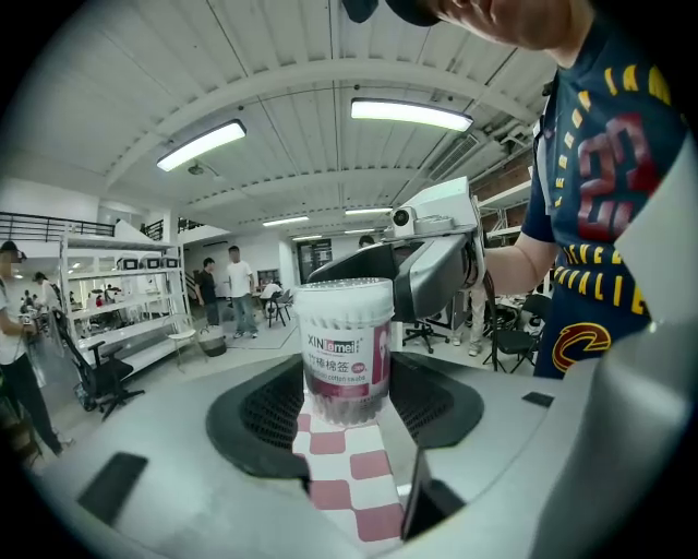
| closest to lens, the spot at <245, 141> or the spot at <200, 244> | the spot at <245, 141> |
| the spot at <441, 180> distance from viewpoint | 2.64 m |
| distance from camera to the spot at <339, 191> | 3.57 m |
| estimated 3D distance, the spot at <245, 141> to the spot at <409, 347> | 3.47 m |
